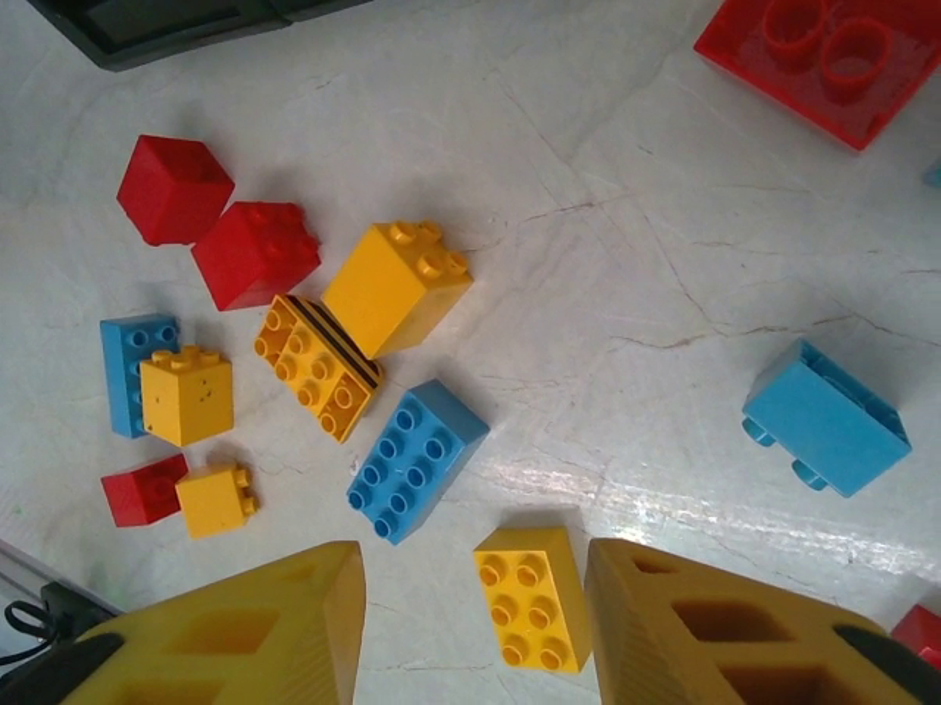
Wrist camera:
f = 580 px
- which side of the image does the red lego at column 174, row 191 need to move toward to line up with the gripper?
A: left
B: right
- B: right
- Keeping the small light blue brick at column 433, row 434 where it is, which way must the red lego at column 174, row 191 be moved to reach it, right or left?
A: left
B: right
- B: right
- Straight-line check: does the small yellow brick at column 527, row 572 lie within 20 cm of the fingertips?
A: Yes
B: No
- A: Yes
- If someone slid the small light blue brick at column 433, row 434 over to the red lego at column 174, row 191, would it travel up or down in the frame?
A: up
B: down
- A: up
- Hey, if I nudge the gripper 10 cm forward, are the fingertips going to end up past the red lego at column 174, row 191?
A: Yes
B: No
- B: No
